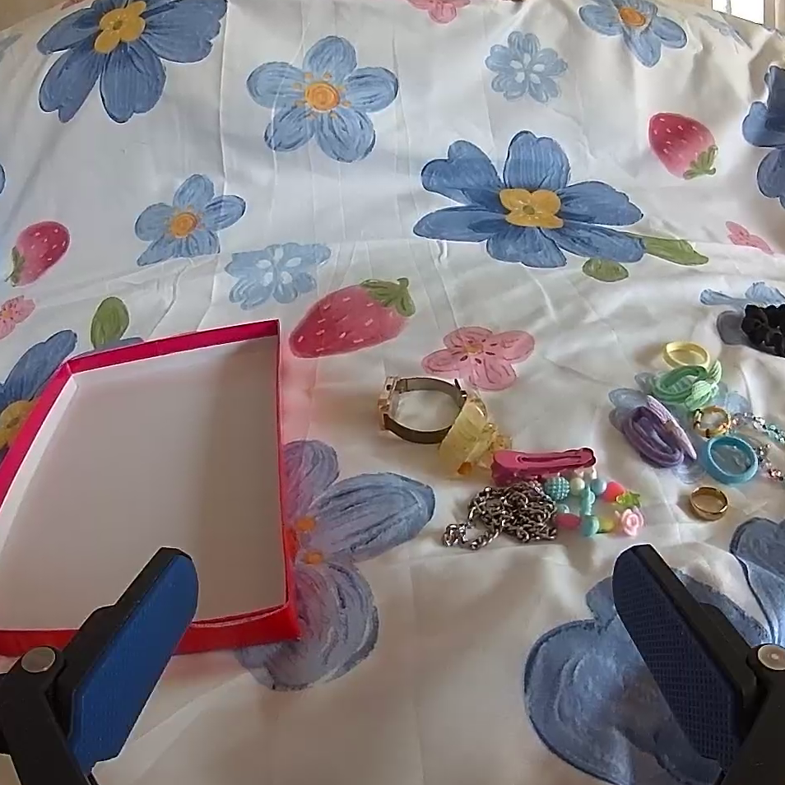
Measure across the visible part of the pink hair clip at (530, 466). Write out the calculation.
True size ≈ 5.8 cm
Endpoints: (490, 468), (592, 465)
Size in pixels = √((592 - 490)² + (468 - 465)²) = 102 px
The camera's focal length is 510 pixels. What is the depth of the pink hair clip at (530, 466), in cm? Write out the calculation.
Distance = focal length · true size / size in pixels = 510 · 5.8 / 102 = 29.0 cm
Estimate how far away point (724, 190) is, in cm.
58.8
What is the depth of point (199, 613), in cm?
22.1
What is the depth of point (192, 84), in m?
0.487
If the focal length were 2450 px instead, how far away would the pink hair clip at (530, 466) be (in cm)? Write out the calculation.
Distance = focal length · true size / size in pixels = 2450 · 5.8 / 102 = 139.3 cm
